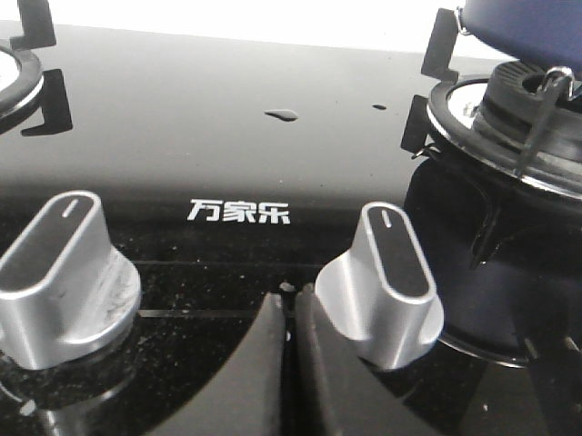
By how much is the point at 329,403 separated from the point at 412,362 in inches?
3.83

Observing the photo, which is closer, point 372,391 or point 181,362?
point 372,391

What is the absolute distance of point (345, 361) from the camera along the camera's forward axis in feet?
0.232

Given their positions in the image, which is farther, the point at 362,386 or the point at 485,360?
the point at 485,360

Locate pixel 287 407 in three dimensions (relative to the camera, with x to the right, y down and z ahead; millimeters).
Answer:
(-1, 38, 82)

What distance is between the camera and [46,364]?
122 millimetres

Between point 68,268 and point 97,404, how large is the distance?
4.0cm

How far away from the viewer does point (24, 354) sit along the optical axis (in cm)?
11.8

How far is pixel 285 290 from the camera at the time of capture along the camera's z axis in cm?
16.7

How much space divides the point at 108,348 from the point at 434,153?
0.677 ft

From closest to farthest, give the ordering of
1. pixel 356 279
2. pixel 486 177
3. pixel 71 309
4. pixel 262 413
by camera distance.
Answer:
1. pixel 262 413
2. pixel 71 309
3. pixel 356 279
4. pixel 486 177

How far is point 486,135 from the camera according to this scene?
273mm

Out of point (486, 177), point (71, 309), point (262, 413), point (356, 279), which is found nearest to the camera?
point (262, 413)

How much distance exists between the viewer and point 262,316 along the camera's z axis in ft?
0.297

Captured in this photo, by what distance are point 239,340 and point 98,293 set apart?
0.046 m

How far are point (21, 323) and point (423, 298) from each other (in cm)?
10.2

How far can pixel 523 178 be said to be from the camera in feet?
0.808

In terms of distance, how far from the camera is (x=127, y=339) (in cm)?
14.3

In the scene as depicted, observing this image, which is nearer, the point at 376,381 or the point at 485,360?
the point at 376,381

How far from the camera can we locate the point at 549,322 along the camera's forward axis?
6.63 inches

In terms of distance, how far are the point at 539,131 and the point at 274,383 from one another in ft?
0.719

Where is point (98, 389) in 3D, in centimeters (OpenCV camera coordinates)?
(-5.5, 5.5, 12.9)

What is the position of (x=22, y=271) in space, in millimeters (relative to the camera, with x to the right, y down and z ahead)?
(-67, 18, 112)
